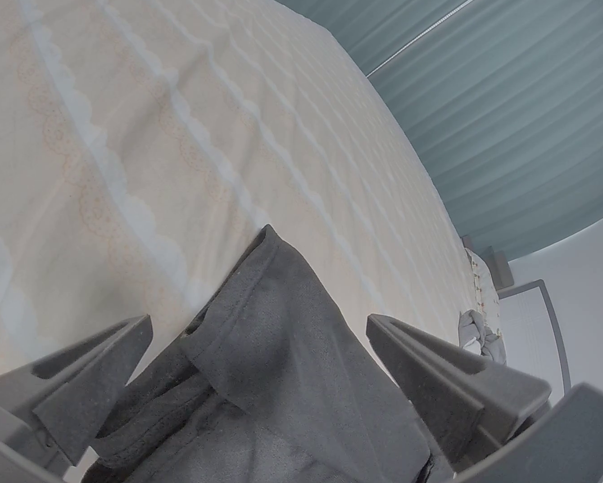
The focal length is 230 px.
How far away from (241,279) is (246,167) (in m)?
0.092

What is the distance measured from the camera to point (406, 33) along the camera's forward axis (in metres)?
0.992

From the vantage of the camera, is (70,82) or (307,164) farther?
(307,164)

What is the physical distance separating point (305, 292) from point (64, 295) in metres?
0.141

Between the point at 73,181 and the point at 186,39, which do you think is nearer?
the point at 73,181

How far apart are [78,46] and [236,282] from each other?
0.204 meters

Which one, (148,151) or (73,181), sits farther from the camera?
(148,151)

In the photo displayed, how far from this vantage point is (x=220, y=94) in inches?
7.05

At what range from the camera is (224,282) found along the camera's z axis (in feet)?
0.446

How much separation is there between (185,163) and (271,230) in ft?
0.251

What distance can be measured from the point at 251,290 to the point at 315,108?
1.010 ft

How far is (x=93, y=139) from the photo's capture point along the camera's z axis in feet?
0.292

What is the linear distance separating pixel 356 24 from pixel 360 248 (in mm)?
1519

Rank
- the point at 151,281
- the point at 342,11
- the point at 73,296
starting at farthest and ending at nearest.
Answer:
the point at 342,11, the point at 151,281, the point at 73,296

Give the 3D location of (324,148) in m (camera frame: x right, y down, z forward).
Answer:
(0.033, -0.121, 0.297)

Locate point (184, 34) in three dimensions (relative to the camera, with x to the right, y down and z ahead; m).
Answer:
(-0.115, -0.216, 0.165)

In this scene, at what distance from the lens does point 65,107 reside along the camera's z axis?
0.076 meters

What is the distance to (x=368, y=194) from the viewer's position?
360 mm

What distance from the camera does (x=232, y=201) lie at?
0.158m

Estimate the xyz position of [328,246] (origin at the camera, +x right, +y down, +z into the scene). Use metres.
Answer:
(0.027, 0.005, 0.233)

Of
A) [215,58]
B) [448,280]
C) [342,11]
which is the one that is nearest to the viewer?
[215,58]

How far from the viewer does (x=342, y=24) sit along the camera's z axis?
1068 mm

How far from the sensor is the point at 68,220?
75mm
